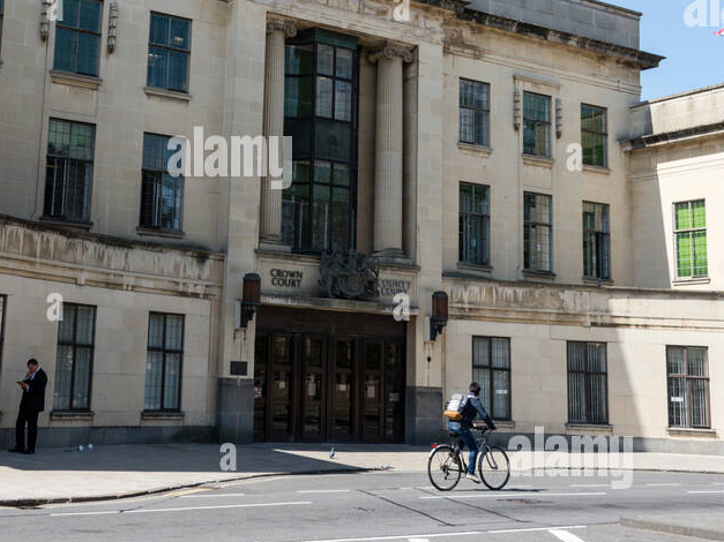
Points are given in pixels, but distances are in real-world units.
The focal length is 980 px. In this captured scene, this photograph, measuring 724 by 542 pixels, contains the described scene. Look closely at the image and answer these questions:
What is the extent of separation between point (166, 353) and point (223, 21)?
9.86m

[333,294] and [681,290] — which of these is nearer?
[333,294]

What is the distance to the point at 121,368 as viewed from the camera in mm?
24802

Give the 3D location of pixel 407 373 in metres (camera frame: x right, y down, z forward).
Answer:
(1.32, 3.09, 30.74)

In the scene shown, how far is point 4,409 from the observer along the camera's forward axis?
21.7 meters

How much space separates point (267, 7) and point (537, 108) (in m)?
11.4

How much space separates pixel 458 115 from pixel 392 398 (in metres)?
9.67

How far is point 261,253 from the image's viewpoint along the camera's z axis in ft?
90.6

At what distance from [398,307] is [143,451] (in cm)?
943

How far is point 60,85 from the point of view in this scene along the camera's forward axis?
25.2m

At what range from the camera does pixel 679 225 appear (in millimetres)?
35544

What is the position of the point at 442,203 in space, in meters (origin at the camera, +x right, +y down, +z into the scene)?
(2.55, -2.20, 32.28)

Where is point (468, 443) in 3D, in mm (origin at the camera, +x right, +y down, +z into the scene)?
(1977, 3276, 19486)

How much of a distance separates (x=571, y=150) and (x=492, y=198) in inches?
157

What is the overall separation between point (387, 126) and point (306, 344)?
286 inches

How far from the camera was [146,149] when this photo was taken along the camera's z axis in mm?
26829

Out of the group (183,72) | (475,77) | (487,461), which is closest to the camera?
(487,461)

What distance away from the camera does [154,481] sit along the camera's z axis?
18.4m

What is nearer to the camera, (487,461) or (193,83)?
(487,461)

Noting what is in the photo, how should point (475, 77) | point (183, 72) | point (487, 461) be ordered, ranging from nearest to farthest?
1. point (487, 461)
2. point (183, 72)
3. point (475, 77)

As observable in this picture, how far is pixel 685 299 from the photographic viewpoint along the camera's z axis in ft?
110

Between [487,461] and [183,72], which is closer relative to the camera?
[487,461]

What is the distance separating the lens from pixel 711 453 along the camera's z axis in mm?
32873
